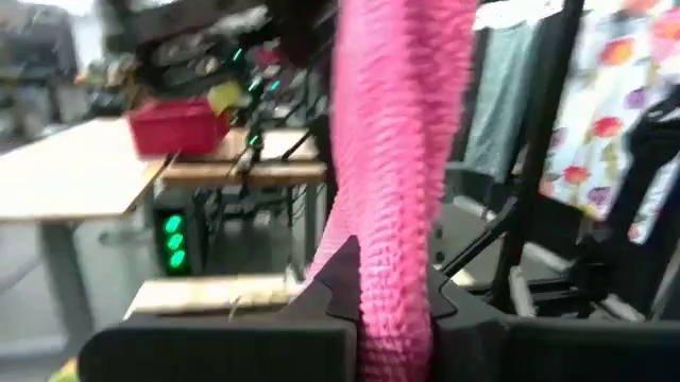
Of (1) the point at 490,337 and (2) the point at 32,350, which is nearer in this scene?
(1) the point at 490,337

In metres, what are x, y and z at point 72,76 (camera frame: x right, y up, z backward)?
(-3.479, 1.511, -4.390)

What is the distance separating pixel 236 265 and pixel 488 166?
249.1cm

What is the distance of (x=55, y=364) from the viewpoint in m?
1.563

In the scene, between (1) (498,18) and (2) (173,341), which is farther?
(1) (498,18)

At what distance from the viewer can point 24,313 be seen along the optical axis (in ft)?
6.175

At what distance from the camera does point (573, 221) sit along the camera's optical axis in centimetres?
247.9

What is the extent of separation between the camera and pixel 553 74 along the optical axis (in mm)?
589

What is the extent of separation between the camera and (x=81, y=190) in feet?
4.289

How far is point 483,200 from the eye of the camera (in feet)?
11.209

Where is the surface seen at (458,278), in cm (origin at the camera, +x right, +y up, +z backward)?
(27.7, -20.2, -81.7)

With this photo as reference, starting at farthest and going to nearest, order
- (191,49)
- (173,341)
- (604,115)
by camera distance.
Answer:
(604,115), (191,49), (173,341)

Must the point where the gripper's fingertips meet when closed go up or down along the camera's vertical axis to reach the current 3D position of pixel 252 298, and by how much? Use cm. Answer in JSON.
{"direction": "down", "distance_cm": 20.1}

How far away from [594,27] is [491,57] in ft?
4.102

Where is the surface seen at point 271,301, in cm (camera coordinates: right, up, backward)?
(-14.7, -22.5, -71.5)

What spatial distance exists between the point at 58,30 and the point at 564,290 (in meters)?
5.714

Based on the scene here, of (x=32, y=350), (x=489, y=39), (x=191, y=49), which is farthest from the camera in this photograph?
(x=489, y=39)

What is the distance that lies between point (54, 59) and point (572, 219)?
587.8 cm

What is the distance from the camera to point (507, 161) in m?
3.064

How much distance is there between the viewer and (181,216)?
2.037m

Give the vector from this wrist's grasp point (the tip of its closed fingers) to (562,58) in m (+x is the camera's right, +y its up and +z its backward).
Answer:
(0.366, 0.249, -0.471)

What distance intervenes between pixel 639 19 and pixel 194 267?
296.8 cm

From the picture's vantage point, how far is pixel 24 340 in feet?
5.627

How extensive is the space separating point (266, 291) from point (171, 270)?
5.471 ft

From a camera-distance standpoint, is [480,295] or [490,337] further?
[480,295]

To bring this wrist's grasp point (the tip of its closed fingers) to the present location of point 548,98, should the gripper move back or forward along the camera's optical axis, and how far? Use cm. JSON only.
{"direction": "forward", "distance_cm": 49.3}

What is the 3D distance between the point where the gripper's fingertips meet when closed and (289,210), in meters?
2.925
